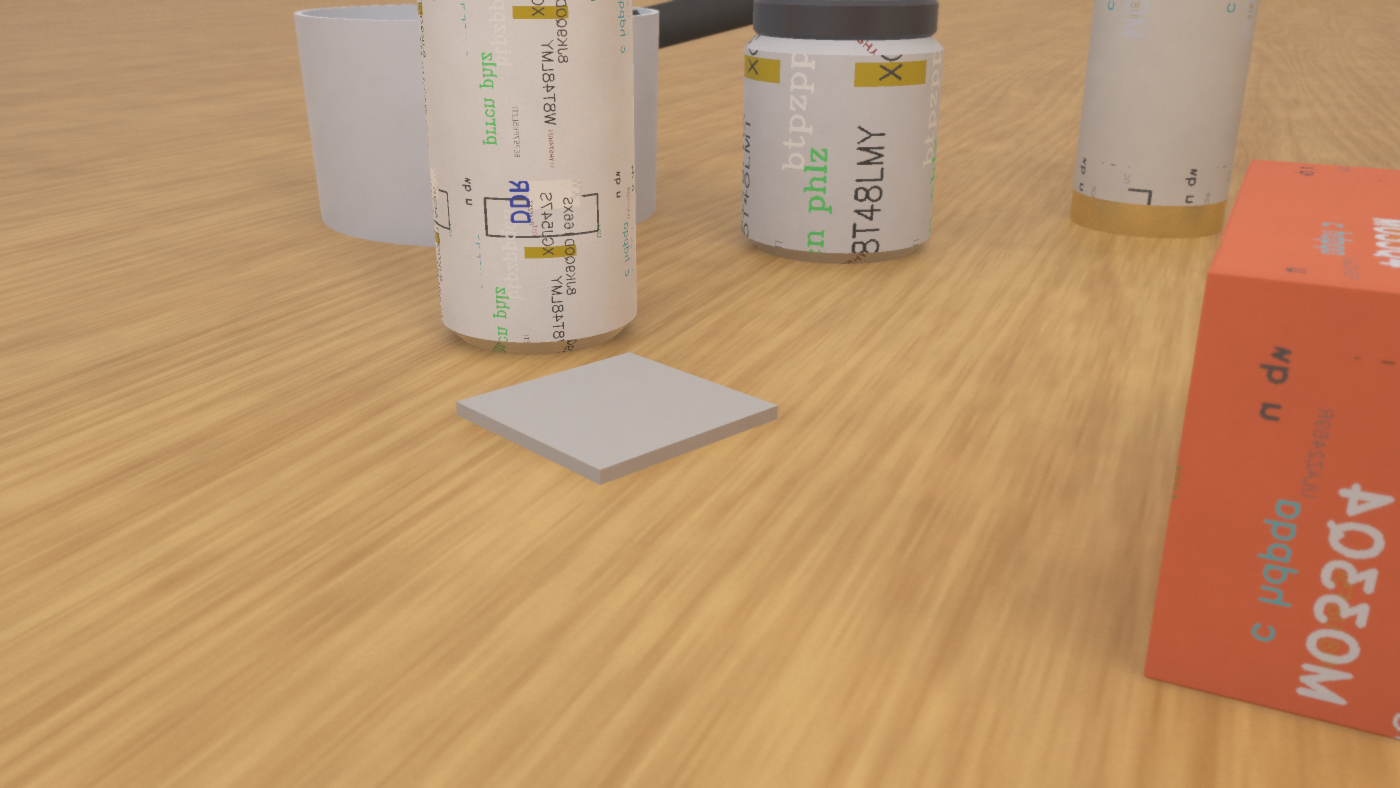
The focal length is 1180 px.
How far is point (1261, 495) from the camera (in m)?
0.194
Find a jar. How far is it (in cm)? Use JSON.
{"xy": [841, 128], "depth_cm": 47.0}
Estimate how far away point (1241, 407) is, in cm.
19.1
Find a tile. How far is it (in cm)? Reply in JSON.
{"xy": [616, 415], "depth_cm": 32.2}
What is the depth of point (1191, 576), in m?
0.204
